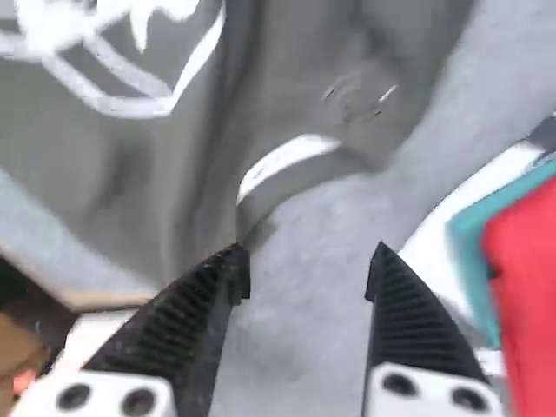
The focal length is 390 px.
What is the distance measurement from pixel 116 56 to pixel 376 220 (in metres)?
0.159

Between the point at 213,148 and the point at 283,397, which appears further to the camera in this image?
the point at 283,397

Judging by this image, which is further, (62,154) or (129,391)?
(62,154)

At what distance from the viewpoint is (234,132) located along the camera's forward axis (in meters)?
0.205

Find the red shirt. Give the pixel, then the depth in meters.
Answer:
(530,278), 0.177 meters

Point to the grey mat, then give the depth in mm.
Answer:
(347,218), 225 mm

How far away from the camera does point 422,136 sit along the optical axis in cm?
20.1

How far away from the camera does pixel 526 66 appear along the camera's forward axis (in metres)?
0.183

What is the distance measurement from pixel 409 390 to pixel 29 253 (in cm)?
24.6

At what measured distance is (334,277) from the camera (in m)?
0.244

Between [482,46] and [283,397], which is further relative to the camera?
[283,397]

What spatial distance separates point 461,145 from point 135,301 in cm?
21.6

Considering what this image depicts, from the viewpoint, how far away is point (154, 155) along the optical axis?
0.696 feet

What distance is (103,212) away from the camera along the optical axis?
0.755 ft

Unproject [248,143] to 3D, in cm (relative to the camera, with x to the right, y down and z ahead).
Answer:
(-1.3, -3.2, 20.7)

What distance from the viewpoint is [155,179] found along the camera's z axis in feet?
0.718

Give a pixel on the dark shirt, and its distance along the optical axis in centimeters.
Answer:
[105,166], 21.6 centimeters

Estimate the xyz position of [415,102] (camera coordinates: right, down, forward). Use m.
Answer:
(0.070, -0.050, 0.193)

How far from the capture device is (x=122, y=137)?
20.8 cm

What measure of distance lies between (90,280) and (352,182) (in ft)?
0.575
